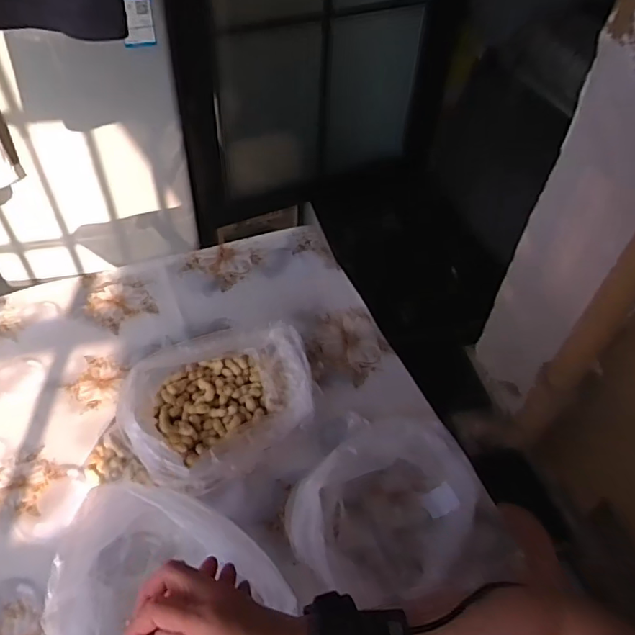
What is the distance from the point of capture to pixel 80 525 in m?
0.48

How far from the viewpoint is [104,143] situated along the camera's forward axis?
47.08 inches

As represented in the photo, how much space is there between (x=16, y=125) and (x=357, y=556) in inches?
44.07

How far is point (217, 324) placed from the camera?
766 mm

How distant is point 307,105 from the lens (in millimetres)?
1463

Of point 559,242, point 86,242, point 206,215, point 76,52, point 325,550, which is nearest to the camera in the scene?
point 325,550

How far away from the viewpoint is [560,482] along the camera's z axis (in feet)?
3.10

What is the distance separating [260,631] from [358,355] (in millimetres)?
422

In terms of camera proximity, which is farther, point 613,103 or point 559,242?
point 559,242

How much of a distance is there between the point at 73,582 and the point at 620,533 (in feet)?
2.81

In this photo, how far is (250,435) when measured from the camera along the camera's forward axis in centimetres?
58.7

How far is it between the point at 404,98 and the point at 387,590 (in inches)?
56.49

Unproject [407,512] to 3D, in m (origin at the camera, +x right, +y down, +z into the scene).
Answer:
(0.103, 0.224, 0.589)

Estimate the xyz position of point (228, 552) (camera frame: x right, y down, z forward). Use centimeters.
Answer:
(-8.7, 23.1, 50.1)

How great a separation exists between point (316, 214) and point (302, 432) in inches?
45.74

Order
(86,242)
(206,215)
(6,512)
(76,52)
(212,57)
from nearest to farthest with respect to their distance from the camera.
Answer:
(6,512)
(76,52)
(212,57)
(86,242)
(206,215)

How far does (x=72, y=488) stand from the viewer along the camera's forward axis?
580 millimetres

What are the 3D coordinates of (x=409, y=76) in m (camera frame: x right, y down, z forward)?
(0.277, -0.726, 1.551)

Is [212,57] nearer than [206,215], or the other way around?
[212,57]

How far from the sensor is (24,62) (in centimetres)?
102.4

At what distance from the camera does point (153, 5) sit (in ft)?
3.38

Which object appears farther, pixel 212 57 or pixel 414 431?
pixel 212 57

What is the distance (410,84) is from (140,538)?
1.47m
